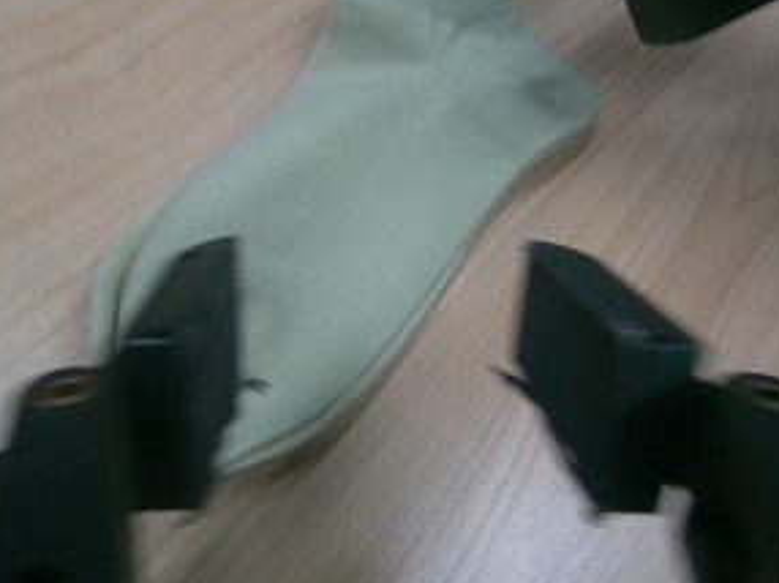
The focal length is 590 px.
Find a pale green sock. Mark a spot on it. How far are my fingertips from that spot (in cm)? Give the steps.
Where the fingertips would meet: pixel (377, 306), depth ≈ 11.4 cm
Pale green sock: pixel (363, 200), depth ≈ 18.0 cm
Ahead = object depth - fingertip depth = 18.0 - 11.4 = 6.6 cm
Right of the fingertips ≈ 0.1 cm
Down from the fingertips ≈ -2.8 cm
Total distance = sqrt(ahead^2 + right^2 + down^2) = sqrt(6.6^2 + 0.1^2 + (-2.8)^2) = 7.2 cm
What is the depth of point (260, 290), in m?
0.161
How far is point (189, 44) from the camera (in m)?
0.202
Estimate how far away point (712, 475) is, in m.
0.064
